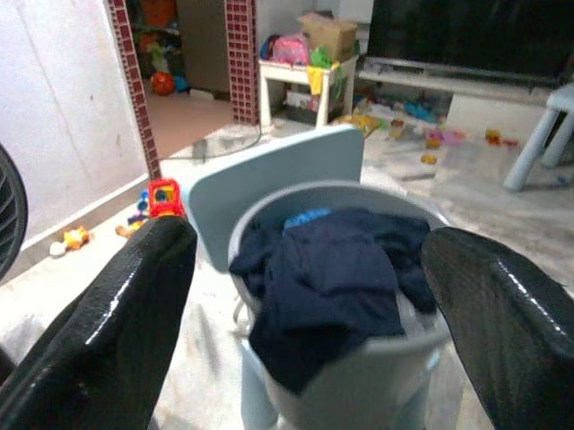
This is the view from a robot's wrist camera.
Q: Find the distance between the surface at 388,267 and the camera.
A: Roughly 409 millimetres.
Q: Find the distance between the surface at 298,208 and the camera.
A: Roughly 593 millimetres.
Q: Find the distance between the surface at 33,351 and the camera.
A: Roughly 58 millimetres.
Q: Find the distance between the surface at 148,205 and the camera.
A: Roughly 1453 millimetres.
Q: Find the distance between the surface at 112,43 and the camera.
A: Roughly 1298 millimetres.
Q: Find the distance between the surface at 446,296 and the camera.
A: Roughly 91 millimetres.
